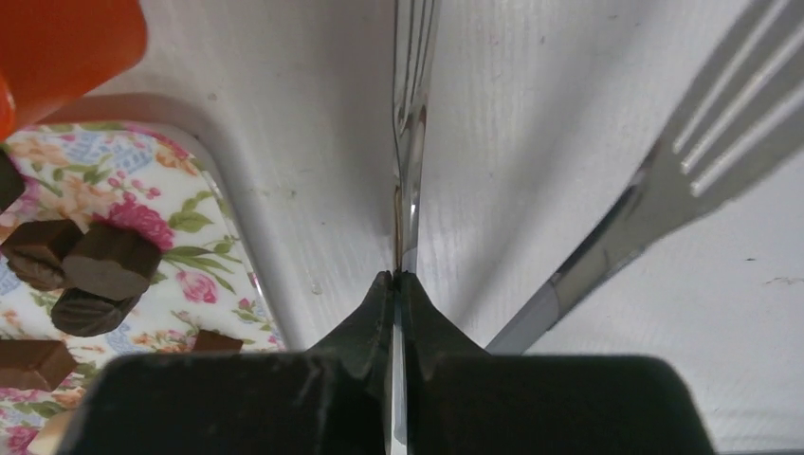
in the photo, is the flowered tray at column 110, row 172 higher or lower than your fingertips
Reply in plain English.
In the photo, the flowered tray at column 110, row 172 appears higher than the fingertips.

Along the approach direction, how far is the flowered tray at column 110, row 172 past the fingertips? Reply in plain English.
Roughly 21 millimetres.

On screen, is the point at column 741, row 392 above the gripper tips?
Nope.

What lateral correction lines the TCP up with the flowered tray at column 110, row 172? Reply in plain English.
Approximately 98 millimetres to the left.

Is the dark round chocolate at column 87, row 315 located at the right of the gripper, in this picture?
Nope

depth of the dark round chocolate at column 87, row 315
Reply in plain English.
That's 160 millimetres.

